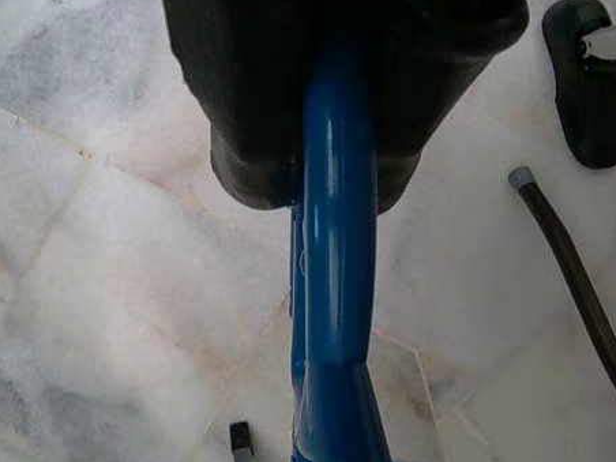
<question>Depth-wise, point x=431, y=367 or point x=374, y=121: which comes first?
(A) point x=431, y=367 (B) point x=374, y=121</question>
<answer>B</answer>
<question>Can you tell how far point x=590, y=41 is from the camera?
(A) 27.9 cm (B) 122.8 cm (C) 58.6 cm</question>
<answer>C</answer>
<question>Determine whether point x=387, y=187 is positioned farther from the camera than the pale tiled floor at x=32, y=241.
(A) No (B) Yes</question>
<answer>A</answer>
